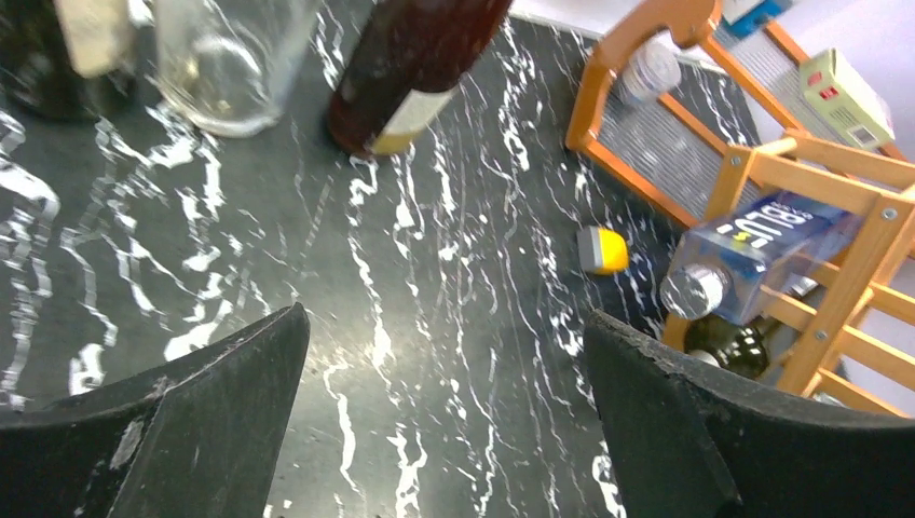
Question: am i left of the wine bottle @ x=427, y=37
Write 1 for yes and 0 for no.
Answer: 0

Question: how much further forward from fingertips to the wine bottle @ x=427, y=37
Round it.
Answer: 8 inches

